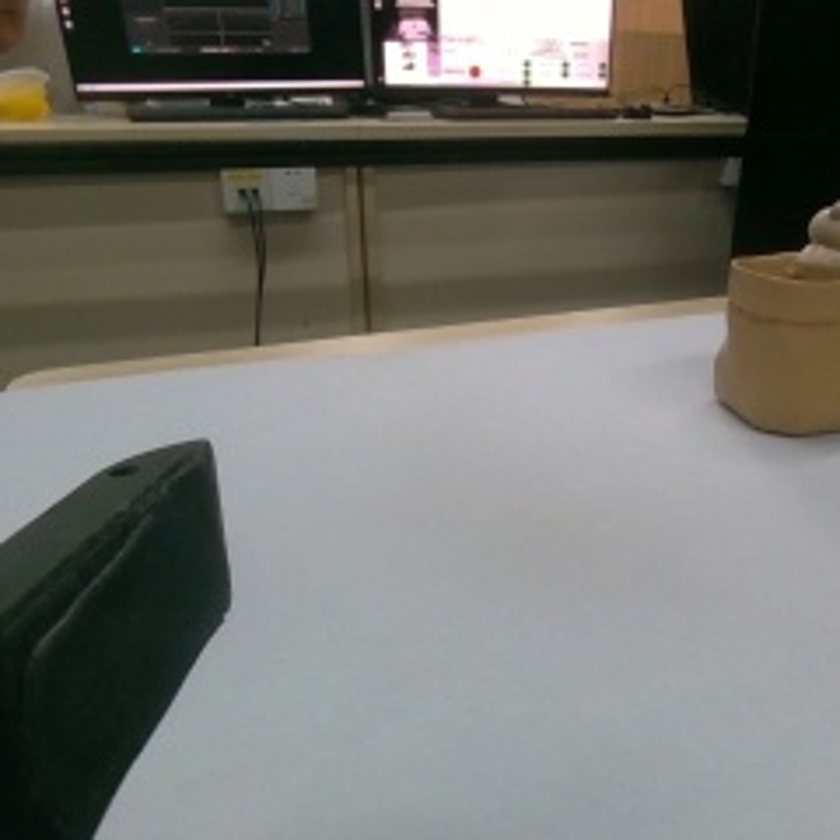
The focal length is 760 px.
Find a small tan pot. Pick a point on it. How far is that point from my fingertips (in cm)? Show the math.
Where the fingertips would meet: at (569, 471), depth ≈ 11.4 cm
Small tan pot: at (806, 355), depth ≈ 36.0 cm
Forward = object depth − fingertip depth = 36.0 − 11.4 = 24.6 cm
Right of the fingertips ≈ 13.3 cm
Down from the fingertips ≈ -3.9 cm
Straight-line distance = √(forward² + right² + down²) = √(24.6² + 13.3² + (-3.9)²) = 28.2 cm
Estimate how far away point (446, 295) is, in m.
1.652
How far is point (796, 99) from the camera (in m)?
1.369
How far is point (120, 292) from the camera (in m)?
1.413
